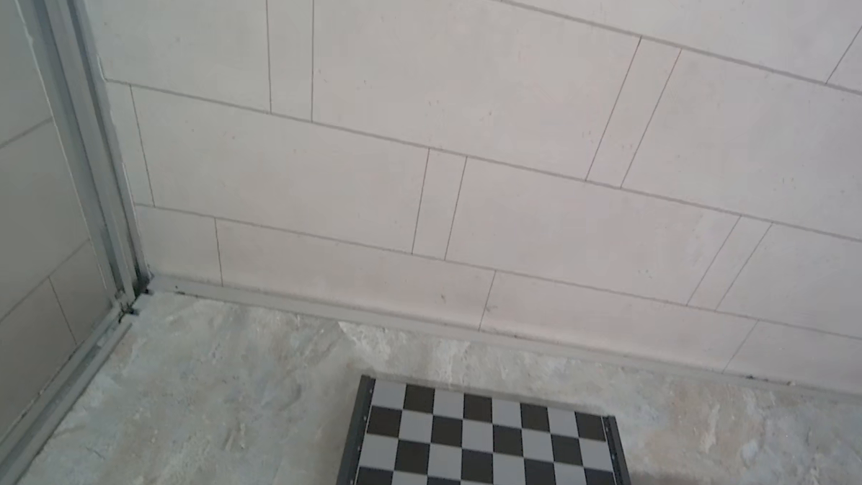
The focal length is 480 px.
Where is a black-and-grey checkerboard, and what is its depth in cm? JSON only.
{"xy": [467, 456], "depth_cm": 40.5}
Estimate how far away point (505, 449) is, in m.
0.416
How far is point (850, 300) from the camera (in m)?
0.554
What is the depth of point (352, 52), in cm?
41.3
